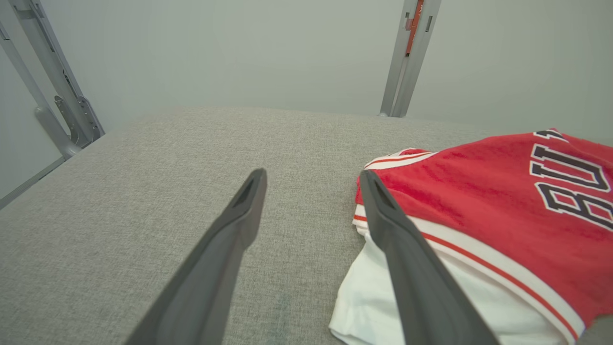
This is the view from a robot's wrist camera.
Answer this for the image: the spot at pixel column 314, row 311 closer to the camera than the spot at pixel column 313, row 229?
Yes
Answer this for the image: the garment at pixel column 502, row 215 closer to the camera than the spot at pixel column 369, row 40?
Yes
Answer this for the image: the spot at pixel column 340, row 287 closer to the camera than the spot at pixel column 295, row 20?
Yes
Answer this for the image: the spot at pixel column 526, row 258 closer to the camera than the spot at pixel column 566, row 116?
Yes
